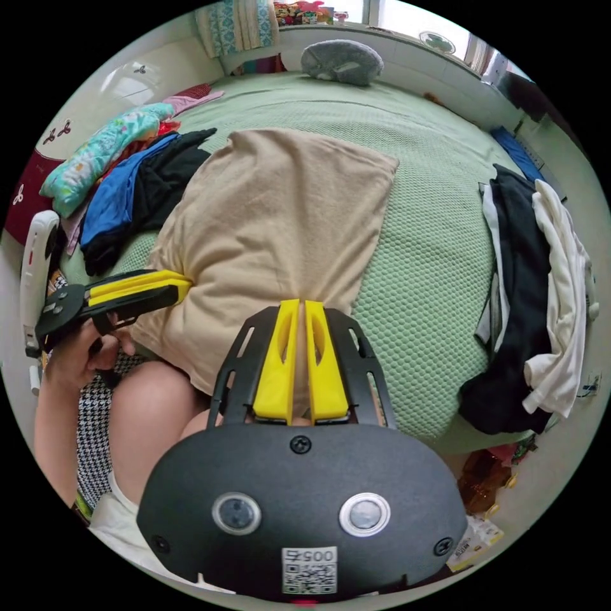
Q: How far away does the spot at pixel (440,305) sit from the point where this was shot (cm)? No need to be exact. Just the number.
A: 16
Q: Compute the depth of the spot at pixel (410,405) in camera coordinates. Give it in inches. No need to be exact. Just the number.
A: 6
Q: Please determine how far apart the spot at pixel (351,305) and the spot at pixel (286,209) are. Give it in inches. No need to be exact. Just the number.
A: 5
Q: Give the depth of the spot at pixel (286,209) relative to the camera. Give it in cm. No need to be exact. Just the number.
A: 17
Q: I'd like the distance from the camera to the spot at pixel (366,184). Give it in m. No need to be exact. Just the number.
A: 0.18
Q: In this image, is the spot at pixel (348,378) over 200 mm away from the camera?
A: No
